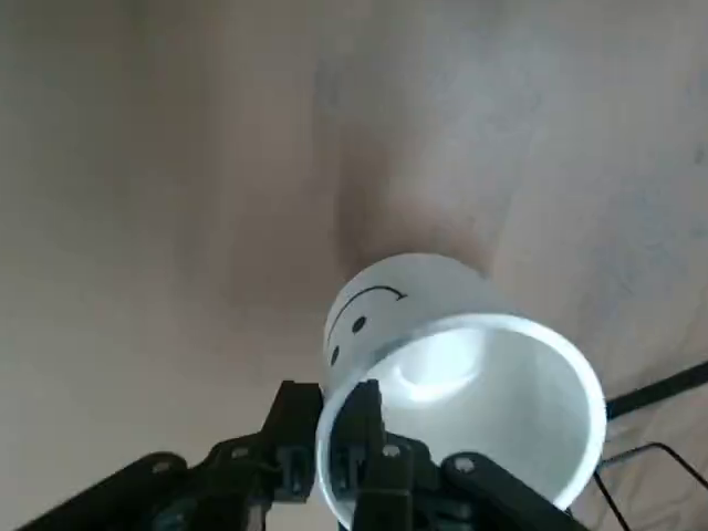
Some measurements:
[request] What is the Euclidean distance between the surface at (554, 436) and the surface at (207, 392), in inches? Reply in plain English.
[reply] The 3D distance between the surface at (554, 436) and the surface at (207, 392) comes to 8.2 inches.
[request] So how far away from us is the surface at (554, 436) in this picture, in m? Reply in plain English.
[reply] Measured from the camera, the surface at (554, 436) is 0.154 meters away.
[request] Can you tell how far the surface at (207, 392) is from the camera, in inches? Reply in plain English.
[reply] Looking through the camera, the surface at (207, 392) is about 10.9 inches away.
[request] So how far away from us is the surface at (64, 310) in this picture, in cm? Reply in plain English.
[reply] The range from the camera to the surface at (64, 310) is 26.6 centimeters.
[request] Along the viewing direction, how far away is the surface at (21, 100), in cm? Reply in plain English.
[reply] The distance between the lens and the surface at (21, 100) is 23.0 centimeters.
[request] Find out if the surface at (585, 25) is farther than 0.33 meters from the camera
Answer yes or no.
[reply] no
